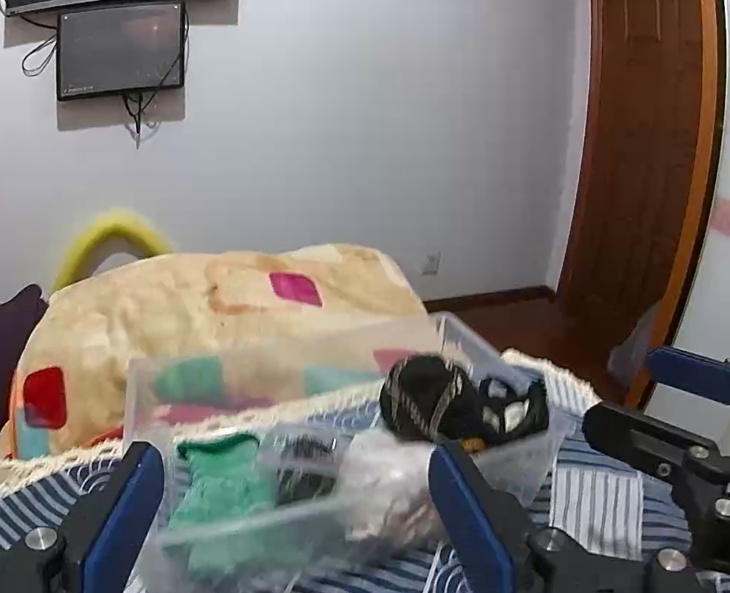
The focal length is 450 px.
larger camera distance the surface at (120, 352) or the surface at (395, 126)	The surface at (395, 126)
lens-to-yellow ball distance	Not in view
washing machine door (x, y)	Not in frame
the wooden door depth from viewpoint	1.7 meters
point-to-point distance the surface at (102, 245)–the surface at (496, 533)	1.5 meters
